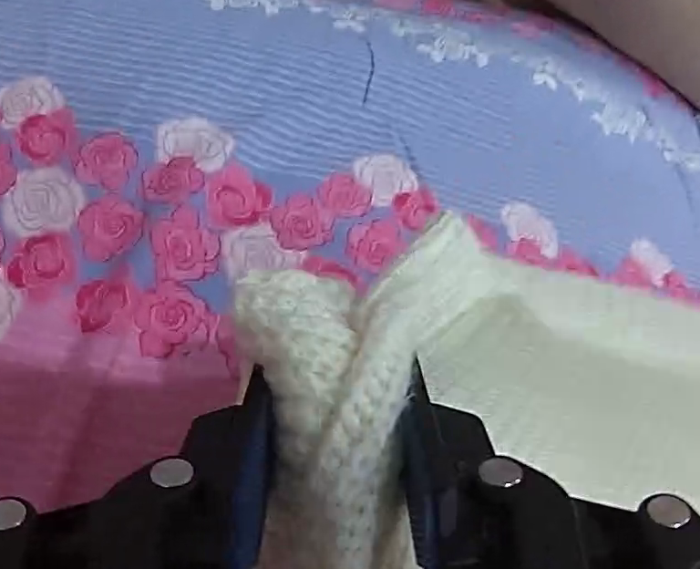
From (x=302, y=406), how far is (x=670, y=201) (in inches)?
15.54

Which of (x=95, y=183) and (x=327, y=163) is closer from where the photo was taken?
(x=95, y=183)

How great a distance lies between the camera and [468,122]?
1.152ft

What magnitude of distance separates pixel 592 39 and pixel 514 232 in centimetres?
29.3

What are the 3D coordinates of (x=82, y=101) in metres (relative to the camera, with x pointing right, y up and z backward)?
(-0.131, 0.087, -0.245)

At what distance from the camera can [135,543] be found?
66 mm

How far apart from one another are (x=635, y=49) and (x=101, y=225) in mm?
492

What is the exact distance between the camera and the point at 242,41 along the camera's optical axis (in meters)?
0.315

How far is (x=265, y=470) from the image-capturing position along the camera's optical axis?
0.314ft

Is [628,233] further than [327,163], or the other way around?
[628,233]

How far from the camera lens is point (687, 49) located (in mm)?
437

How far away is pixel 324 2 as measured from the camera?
1.183 ft

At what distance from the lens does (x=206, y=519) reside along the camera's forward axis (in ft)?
0.249

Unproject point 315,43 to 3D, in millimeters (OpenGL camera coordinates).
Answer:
(-21, 152, -335)

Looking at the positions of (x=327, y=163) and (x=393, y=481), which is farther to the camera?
(x=327, y=163)

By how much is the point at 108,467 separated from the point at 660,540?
0.165m

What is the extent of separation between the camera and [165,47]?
29.2 centimetres

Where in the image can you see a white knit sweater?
[684,447]
